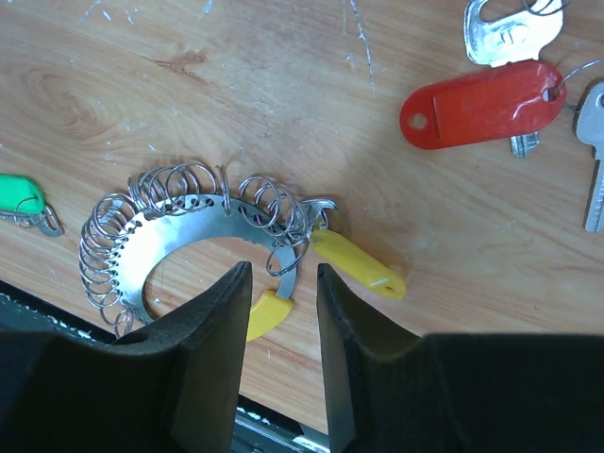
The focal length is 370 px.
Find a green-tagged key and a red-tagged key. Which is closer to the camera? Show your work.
Green-tagged key: at (22, 197), depth ~ 21.1 cm
Red-tagged key: at (492, 104), depth ~ 11.5 cm
Comparison: 11.5 < 21.1
Closer to the camera: red-tagged key
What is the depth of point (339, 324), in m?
0.085
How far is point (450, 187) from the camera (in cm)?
13.8
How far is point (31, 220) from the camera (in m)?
0.223
